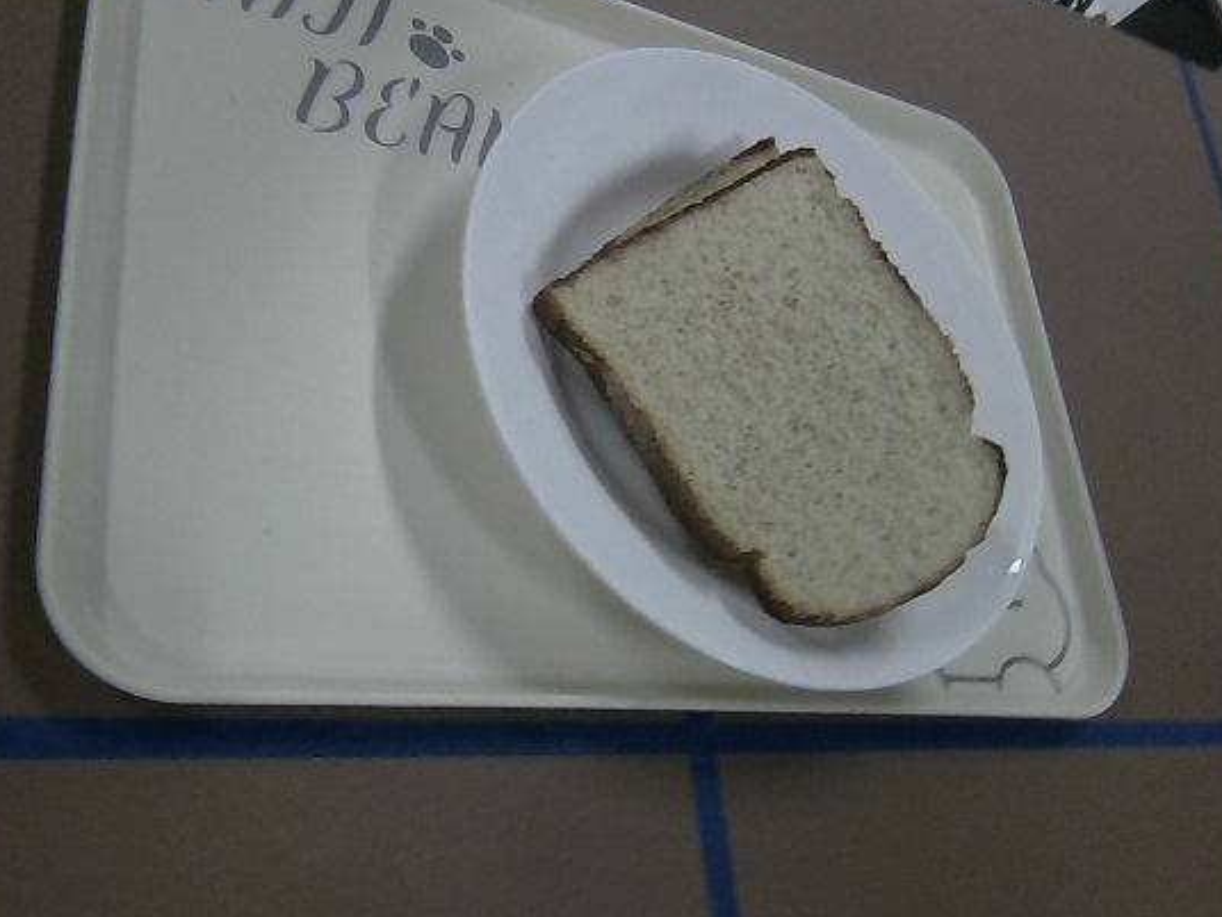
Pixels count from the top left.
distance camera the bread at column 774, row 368 The bread at column 774, row 368 sits about 33.5 cm away.
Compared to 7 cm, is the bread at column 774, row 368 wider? Yes.
